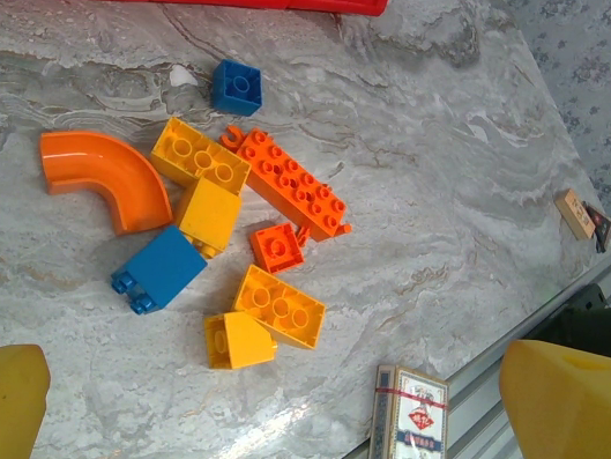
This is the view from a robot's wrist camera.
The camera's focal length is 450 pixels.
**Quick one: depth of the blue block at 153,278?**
248 mm

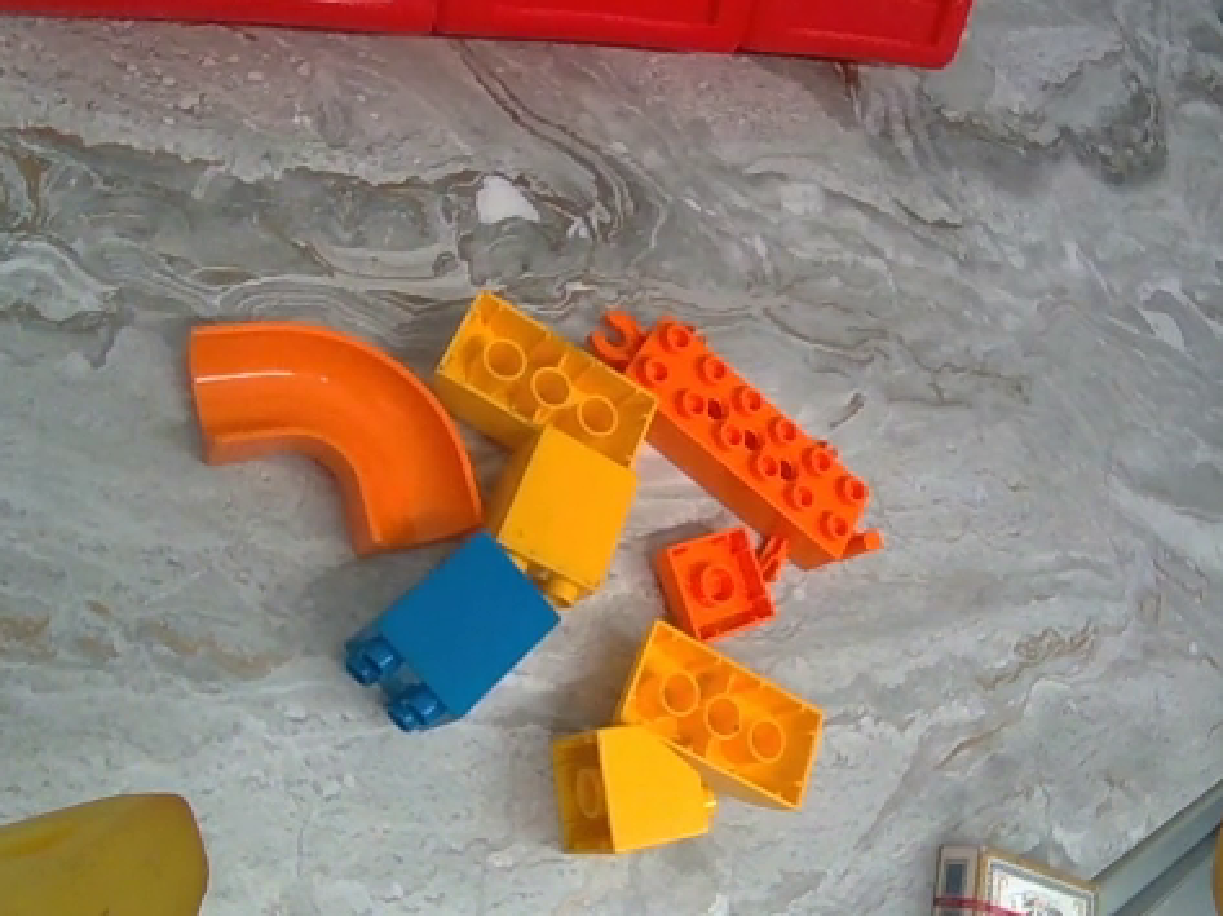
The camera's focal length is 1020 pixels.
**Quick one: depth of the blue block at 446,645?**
250 mm

